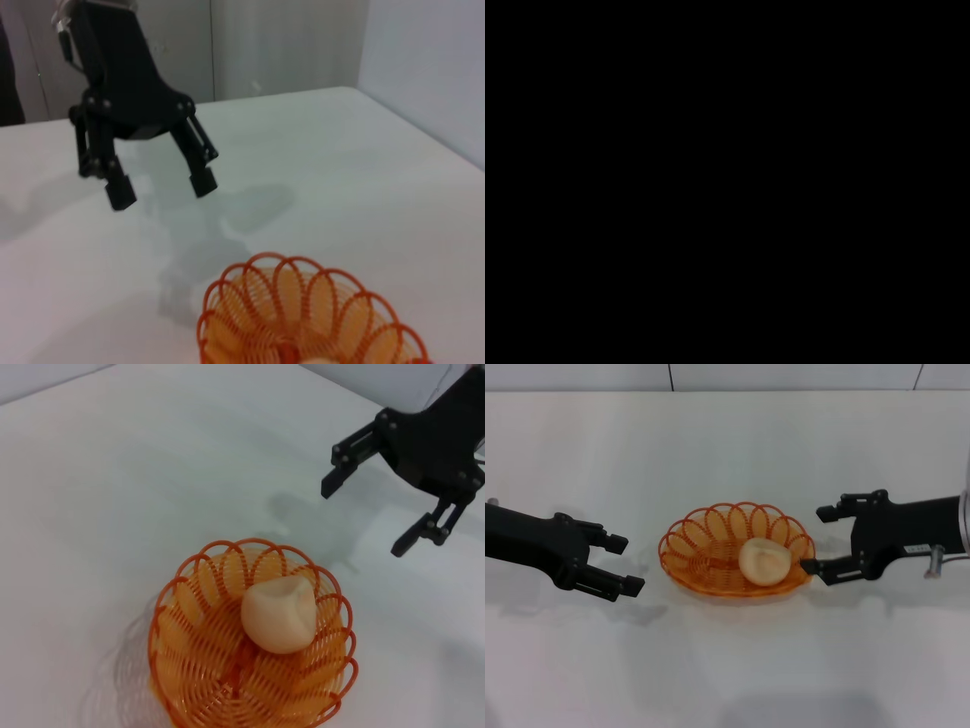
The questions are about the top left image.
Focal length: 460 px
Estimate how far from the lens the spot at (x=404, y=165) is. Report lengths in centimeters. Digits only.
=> 58.6
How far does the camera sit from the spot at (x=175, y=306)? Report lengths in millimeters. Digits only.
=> 381
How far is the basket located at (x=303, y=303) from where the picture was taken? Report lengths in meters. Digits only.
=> 0.344
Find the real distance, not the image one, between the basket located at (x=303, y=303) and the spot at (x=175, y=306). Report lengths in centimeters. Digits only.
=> 10.9
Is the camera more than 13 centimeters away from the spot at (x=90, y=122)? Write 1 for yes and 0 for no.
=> 1
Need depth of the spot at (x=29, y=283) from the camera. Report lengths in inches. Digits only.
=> 15.6
